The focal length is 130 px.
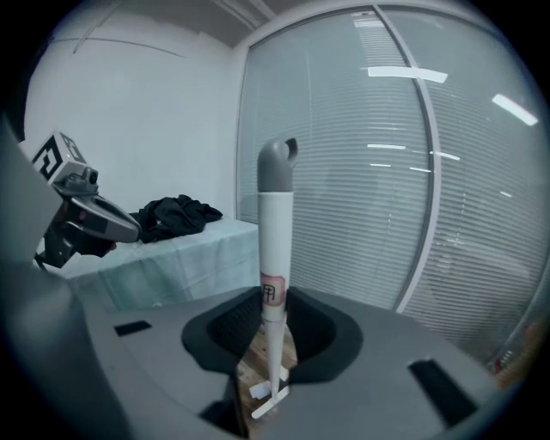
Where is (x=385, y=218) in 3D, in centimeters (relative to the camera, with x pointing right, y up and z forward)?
(44.7, 0.7, 43.9)

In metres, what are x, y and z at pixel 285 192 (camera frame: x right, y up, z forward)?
(0.006, 0.017, 0.077)

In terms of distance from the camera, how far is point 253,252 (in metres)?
0.70

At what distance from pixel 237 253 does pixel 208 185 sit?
55.7 centimetres

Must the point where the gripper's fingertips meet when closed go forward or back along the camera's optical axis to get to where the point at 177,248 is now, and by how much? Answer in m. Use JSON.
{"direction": "forward", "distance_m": 0.284}

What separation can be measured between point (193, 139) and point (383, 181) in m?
1.12

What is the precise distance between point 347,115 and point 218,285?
0.98 meters

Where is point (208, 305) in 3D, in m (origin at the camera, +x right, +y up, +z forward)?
(-0.041, -0.051, 0.065)

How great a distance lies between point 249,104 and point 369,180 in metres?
0.92

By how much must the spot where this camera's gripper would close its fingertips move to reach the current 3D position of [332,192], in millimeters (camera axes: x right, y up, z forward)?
(262, 178, 450)

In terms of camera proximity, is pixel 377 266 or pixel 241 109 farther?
pixel 241 109

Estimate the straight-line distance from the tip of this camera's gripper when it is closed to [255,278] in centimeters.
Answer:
70.8

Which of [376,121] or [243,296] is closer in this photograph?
[243,296]

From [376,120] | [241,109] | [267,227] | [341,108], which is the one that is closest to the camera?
[267,227]

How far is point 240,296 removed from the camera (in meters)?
0.08

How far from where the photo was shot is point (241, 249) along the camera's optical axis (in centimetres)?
63.2

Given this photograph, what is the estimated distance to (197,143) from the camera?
29.17 inches

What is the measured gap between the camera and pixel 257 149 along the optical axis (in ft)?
2.49

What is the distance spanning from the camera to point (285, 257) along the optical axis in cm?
8.9

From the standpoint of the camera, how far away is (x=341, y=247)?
0.56 meters

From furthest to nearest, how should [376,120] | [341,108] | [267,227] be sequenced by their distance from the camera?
[341,108]
[376,120]
[267,227]

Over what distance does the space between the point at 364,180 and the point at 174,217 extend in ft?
2.79

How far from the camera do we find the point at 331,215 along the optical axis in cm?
57.2

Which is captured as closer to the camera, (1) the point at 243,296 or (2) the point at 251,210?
(1) the point at 243,296

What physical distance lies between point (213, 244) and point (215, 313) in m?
0.50

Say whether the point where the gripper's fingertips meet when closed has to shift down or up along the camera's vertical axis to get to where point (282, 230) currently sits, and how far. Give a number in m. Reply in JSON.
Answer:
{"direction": "up", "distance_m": 0.046}

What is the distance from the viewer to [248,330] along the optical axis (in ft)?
0.27
